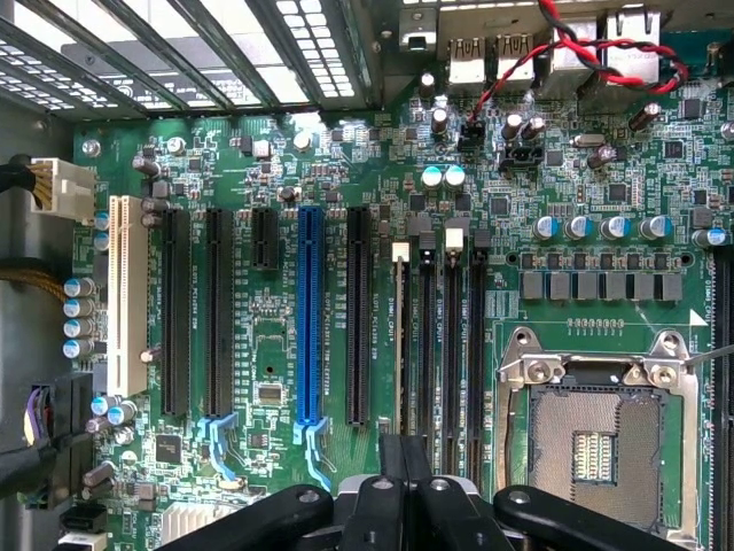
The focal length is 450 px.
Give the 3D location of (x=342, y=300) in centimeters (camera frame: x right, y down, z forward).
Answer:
(-1.0, 0.8, 19.4)

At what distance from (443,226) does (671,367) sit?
10.3 cm

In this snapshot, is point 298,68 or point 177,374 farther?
point 177,374

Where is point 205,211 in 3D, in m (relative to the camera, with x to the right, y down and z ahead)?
(-0.069, -0.030, 0.193)

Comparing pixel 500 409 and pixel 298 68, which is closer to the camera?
pixel 298 68

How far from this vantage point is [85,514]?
202 mm

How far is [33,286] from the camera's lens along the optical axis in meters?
0.194

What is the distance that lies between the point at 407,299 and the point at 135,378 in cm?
12.3

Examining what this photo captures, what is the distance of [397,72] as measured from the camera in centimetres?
19.0

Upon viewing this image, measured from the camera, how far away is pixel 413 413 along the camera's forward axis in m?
0.188

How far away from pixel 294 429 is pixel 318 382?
0.074 feet

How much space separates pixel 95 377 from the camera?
20.5cm

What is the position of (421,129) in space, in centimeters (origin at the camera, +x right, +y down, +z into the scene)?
(2.3, -6.4, 19.0)

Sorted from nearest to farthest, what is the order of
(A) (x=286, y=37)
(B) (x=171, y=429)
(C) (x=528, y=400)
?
(A) (x=286, y=37) < (C) (x=528, y=400) < (B) (x=171, y=429)

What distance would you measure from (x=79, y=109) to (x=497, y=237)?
0.619ft

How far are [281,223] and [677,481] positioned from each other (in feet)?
0.630

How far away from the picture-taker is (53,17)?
0.420 feet

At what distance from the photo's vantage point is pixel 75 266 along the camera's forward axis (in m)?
0.209

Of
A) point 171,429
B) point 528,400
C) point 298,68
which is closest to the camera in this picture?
point 298,68

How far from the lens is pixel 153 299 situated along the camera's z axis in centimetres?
20.5

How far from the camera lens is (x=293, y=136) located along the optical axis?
0.647 feet

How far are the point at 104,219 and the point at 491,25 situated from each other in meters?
0.179

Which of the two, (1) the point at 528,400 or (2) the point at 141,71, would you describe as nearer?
(2) the point at 141,71
